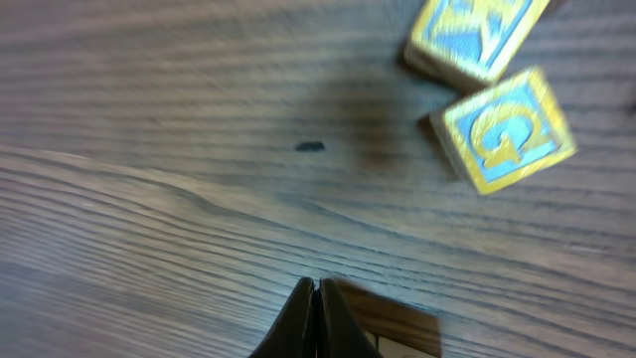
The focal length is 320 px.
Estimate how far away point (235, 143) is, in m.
0.149
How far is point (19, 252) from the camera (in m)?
0.190
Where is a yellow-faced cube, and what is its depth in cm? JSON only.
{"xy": [502, 130], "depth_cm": 9.7}
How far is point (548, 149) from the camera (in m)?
0.095
